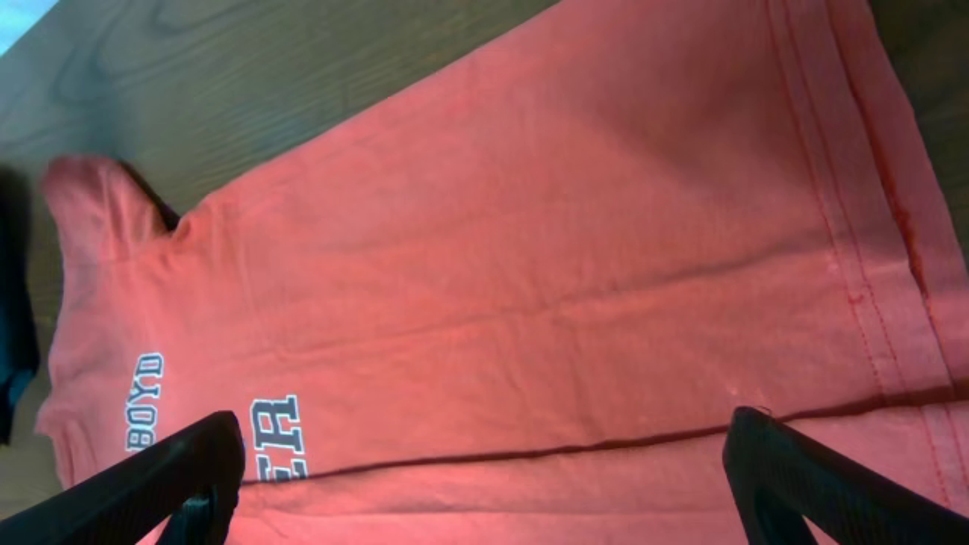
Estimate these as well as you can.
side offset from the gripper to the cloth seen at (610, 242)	Right by 6 centimeters
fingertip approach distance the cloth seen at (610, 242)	14 centimeters
